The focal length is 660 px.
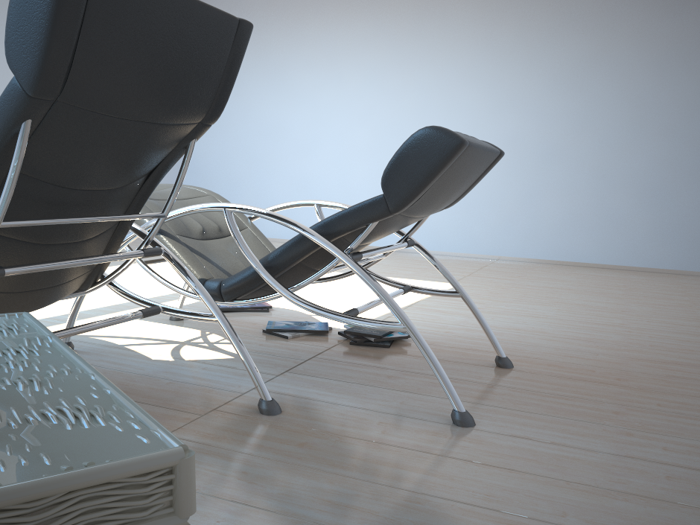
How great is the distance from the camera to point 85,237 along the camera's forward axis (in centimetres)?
200

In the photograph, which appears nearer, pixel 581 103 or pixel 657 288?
pixel 657 288

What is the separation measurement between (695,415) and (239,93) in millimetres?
6616

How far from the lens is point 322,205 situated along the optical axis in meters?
3.08

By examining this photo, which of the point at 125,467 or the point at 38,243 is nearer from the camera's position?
the point at 125,467

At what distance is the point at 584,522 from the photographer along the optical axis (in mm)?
1540

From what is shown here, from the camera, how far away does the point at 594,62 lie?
6.34 meters

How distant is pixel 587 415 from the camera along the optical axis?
7.43 ft

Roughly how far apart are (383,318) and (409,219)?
139 centimetres

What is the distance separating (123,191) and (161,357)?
980 mm

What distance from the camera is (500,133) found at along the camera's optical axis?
6.75 meters

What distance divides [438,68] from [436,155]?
5.15m

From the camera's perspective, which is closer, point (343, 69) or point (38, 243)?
point (38, 243)

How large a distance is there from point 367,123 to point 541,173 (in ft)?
6.38

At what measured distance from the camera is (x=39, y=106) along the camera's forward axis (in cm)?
151

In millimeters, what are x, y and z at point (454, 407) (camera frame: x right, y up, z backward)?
(338, -470, -2136)

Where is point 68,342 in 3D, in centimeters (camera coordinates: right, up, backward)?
(-119, -34, -278)

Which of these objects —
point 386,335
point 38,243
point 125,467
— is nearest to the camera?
point 125,467

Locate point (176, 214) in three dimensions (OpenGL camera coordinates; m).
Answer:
(-0.66, 0.18, -2.48)

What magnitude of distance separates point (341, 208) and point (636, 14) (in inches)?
181

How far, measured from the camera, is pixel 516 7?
6.56m

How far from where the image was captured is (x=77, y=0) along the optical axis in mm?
1433

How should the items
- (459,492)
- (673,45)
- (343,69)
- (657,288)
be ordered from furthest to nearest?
(343,69)
(673,45)
(657,288)
(459,492)
